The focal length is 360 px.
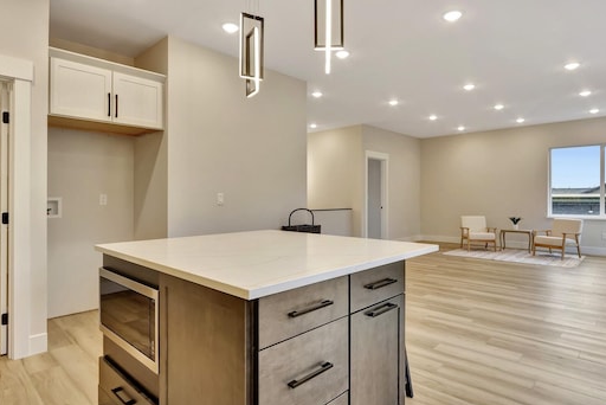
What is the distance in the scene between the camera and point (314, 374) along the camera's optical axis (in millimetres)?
1301

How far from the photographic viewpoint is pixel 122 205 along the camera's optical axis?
396 cm

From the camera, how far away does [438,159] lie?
931 centimetres

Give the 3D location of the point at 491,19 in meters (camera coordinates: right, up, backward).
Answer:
(1.70, 1.64, -3.14)

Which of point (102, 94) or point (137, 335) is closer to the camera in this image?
point (137, 335)

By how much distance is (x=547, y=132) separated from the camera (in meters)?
7.60

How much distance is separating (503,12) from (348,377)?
3204 millimetres

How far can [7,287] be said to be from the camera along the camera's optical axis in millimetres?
2789

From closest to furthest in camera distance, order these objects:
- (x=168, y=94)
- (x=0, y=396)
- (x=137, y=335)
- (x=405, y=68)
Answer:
(x=137, y=335) → (x=0, y=396) → (x=168, y=94) → (x=405, y=68)

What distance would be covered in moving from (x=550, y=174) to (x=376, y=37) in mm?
6229

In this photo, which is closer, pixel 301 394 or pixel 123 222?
pixel 301 394

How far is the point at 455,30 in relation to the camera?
11.1 feet

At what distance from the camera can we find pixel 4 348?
9.08 feet

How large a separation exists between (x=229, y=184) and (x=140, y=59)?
5.53 feet

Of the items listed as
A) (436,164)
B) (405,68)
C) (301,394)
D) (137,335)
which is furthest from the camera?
(436,164)

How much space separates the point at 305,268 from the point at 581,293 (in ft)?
14.8

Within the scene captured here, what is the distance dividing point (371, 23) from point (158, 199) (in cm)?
264

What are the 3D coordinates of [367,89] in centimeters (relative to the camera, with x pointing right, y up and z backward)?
(96, 167, -526)

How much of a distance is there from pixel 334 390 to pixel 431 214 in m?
8.69

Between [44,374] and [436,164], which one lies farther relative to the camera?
[436,164]

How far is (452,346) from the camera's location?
9.15 ft

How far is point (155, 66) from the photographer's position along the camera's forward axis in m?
3.73

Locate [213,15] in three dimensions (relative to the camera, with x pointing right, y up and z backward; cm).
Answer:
(-78, 163, -316)
